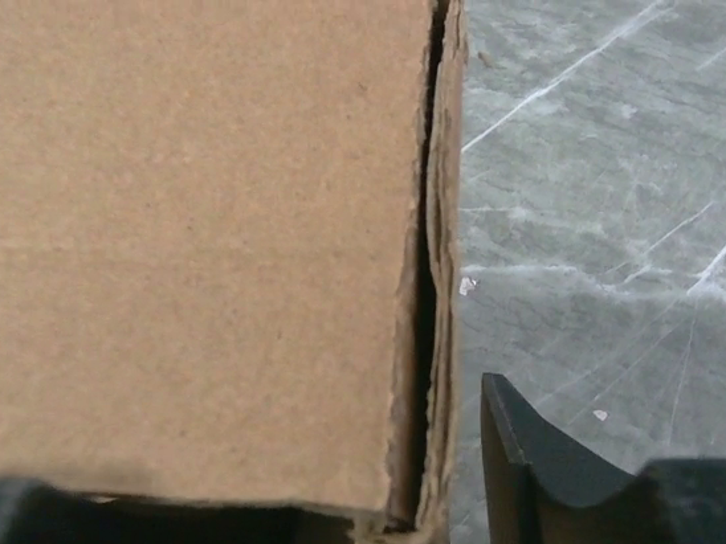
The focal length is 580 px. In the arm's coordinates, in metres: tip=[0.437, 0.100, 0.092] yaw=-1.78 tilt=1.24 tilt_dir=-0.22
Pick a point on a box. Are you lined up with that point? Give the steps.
Box: at (167, 178)
Where the gripper would land if lowered vertically: (426, 387)
Offset right in the picture ~ -0.021 m
Offset up in the picture ~ -0.006 m, after correcting for the viewing angle (in raw pixels, the point is above the landing spot)
Picture right, in the arm's axes = (cos(yaw), sin(yaw)) = (cos(-1.78), sin(-1.78)) = (-0.208, -0.978)
Picture up, in the arm's axes = (-sin(yaw), cos(yaw)) = (0.978, -0.208)
Move = offset right * picture right + offset up * picture up = -0.021 * (-0.208, -0.978) + (-0.006) * (0.978, -0.208) = (-0.001, 0.022) m
Target = tip + move = (0.437, 0.100) + (-0.001, 0.022) = (0.436, 0.122) m
Distance to move = sqrt((-0.001)**2 + 0.022**2) = 0.022 m
Lined up (within 0.02 m)? 0.022 >= 0.02, so no
